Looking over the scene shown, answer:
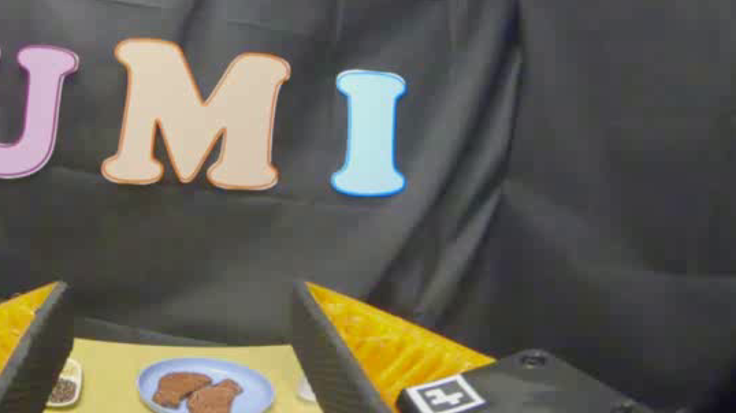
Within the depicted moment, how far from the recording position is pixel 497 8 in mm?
1149

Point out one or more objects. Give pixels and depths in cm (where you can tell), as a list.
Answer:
- small dish (63, 390)
- blue plate (204, 394): 59.7 cm

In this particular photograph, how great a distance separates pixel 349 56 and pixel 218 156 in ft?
1.342

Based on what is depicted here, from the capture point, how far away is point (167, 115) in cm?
81.0

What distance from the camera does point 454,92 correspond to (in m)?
1.109

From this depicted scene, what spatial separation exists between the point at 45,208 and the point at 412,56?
935 millimetres

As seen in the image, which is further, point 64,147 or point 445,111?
point 445,111

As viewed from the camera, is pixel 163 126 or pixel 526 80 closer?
pixel 163 126

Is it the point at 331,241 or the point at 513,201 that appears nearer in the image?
the point at 331,241

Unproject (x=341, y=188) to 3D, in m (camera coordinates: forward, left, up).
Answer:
(0.996, 0.059, 0.047)

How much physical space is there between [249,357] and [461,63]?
930 millimetres

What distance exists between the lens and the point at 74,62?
695 mm

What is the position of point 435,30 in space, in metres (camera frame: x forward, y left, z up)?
(1.098, -0.207, 0.502)

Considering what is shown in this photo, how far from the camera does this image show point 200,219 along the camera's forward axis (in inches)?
34.20

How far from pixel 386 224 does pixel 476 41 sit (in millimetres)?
605

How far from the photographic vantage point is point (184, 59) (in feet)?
2.658

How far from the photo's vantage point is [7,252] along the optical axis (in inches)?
27.11

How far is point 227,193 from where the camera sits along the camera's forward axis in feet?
2.917
